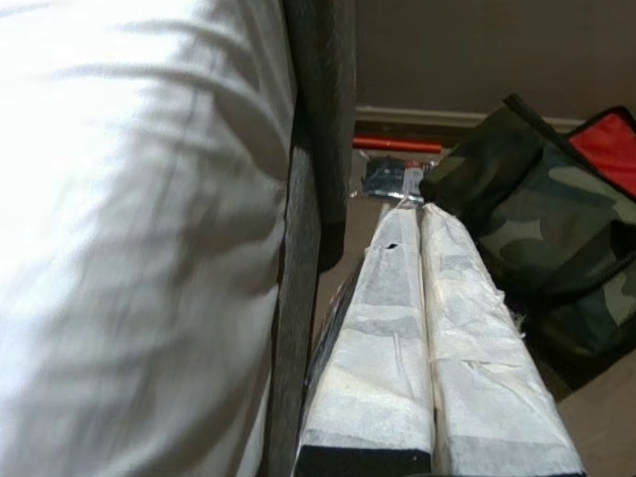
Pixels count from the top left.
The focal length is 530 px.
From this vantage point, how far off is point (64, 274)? 19.4 centimetres
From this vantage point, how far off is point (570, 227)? 59.3 centimetres
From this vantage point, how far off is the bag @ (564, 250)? 58.9 centimetres
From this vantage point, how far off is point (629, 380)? 69.3 centimetres
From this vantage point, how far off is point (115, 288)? 20.6 centimetres
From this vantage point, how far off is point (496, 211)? 63.9 centimetres
